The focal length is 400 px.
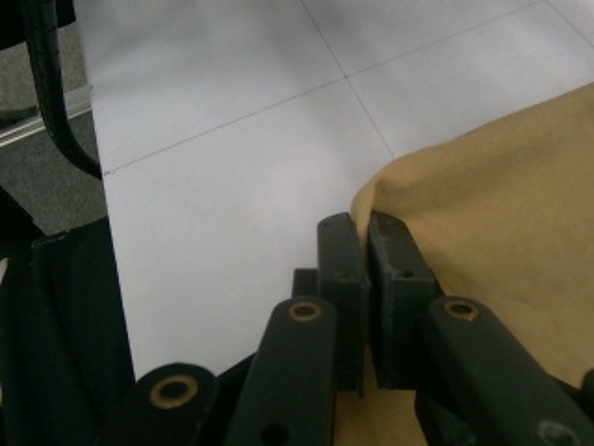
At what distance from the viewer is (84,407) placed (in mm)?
219

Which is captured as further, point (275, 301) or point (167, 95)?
point (167, 95)

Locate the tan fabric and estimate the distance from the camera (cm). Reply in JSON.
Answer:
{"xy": [557, 214], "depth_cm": 10.4}

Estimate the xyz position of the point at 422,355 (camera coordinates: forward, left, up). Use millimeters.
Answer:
(71, -23, -24)

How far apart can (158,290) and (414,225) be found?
0.292 ft

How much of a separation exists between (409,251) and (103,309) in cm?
21.9

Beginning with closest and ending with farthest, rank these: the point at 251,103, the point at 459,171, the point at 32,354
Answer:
the point at 459,171 → the point at 251,103 → the point at 32,354

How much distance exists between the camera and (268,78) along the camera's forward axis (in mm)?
173

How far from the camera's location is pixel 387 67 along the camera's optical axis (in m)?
0.165

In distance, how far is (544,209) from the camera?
0.347 ft

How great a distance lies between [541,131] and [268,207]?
91 mm

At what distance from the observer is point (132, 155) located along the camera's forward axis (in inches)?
6.64

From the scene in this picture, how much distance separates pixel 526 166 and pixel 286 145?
0.084 m

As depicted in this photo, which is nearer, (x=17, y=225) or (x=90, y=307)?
(x=90, y=307)

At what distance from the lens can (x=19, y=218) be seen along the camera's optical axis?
0.381m

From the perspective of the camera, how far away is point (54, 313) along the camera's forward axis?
0.243 metres

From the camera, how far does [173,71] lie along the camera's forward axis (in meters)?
0.185

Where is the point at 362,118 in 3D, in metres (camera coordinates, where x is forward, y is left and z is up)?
(0.157, -0.026, 0.041)
